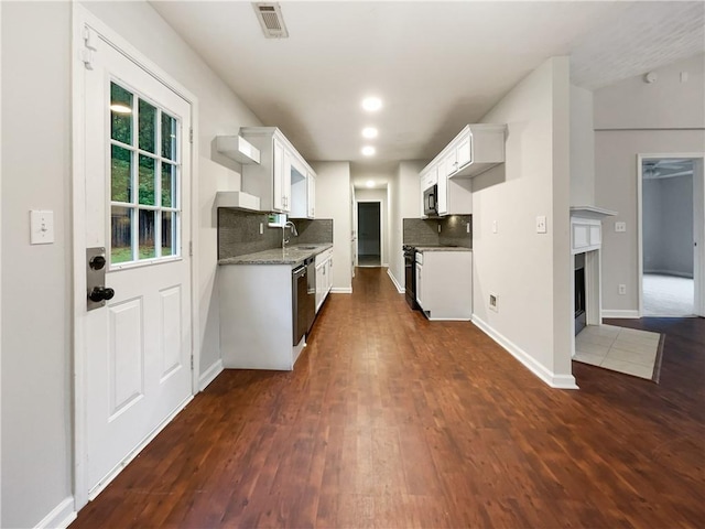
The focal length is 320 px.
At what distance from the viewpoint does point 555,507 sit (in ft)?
4.29

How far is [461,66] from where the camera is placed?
8.57 ft

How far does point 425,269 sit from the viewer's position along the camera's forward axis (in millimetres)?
4219

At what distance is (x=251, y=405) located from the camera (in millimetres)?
2135

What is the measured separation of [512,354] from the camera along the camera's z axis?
9.78 feet

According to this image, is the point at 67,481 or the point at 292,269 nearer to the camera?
the point at 67,481

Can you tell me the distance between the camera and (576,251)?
3.08m

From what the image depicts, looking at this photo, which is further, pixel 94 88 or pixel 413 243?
pixel 413 243

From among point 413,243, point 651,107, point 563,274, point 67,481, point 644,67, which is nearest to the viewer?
point 67,481

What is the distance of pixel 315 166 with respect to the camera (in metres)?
6.19

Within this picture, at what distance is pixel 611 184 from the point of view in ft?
13.9

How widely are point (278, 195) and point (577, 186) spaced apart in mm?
3320

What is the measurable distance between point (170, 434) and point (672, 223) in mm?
10830

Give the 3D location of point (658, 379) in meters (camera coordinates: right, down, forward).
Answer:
(2.35, 0.88, 2.48)

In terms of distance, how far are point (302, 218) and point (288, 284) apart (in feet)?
11.0

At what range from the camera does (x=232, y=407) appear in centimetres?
211

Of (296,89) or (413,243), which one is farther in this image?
(413,243)

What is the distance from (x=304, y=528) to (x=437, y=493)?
0.57 metres

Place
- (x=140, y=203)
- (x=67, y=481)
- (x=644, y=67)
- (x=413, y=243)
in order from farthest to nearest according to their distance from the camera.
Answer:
1. (x=413, y=243)
2. (x=644, y=67)
3. (x=140, y=203)
4. (x=67, y=481)

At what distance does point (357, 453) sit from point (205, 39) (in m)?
2.74

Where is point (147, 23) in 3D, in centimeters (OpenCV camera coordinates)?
(-114, -133, 179)

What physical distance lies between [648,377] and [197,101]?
156 inches

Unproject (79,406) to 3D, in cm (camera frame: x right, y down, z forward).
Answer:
(-112, 58, 133)
